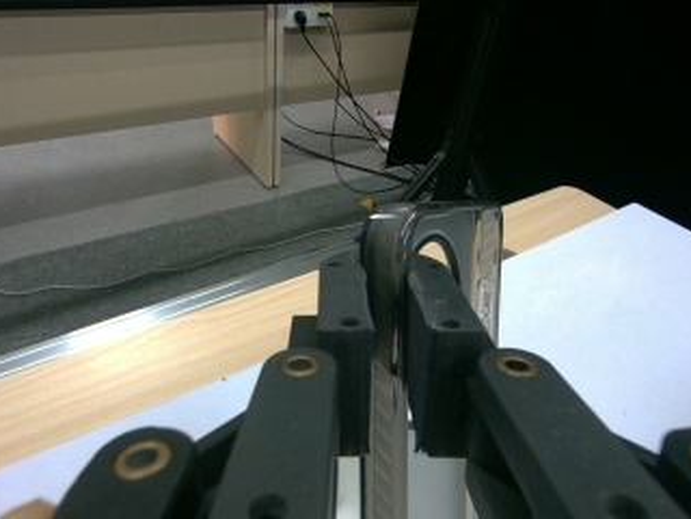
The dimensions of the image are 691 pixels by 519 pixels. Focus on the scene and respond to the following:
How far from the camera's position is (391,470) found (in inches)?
4.21

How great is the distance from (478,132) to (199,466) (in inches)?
61.50

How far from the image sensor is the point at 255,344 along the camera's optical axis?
42.2 cm

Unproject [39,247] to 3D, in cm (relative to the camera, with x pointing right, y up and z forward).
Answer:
(-97.2, 3.8, 147.2)

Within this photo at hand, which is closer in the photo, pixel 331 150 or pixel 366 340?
pixel 366 340

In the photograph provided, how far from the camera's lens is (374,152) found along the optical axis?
2160 millimetres

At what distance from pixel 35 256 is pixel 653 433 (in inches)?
63.89

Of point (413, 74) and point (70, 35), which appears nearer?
point (70, 35)

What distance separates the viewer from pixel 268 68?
1.55m

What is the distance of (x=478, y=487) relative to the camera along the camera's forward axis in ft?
0.24

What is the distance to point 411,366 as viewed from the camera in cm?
9.1

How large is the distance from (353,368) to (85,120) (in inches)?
61.43

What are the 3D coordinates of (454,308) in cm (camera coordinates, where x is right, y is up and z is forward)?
(2.0, -0.9, 8.5)

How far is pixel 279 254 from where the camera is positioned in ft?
5.08

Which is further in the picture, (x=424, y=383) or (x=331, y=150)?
(x=331, y=150)

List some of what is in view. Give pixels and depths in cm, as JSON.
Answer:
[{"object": "case", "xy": [476, 251], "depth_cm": 13.0}]

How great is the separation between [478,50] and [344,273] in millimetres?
1440

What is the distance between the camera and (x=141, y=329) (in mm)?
425
